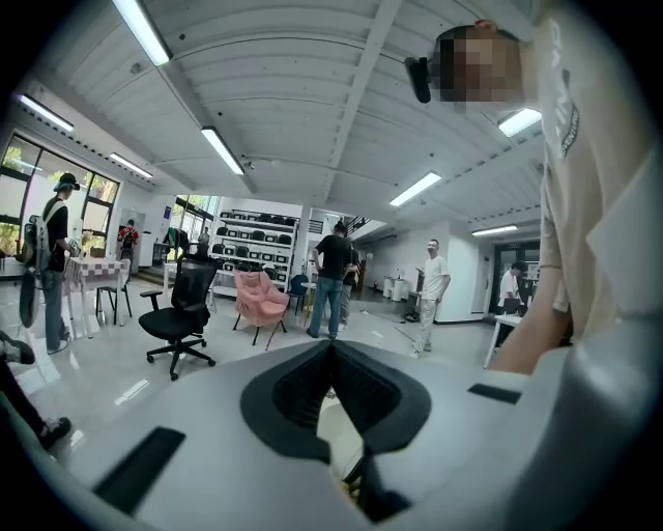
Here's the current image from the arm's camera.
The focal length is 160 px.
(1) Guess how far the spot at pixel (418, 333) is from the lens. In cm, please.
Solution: about 288.6 cm
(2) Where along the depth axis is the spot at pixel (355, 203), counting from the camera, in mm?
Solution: about 3963 mm
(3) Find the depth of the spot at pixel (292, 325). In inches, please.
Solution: about 104.3 in
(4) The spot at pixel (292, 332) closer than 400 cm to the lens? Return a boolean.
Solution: true
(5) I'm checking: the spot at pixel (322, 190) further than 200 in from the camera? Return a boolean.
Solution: false
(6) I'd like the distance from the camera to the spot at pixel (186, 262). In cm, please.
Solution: about 124.3 cm
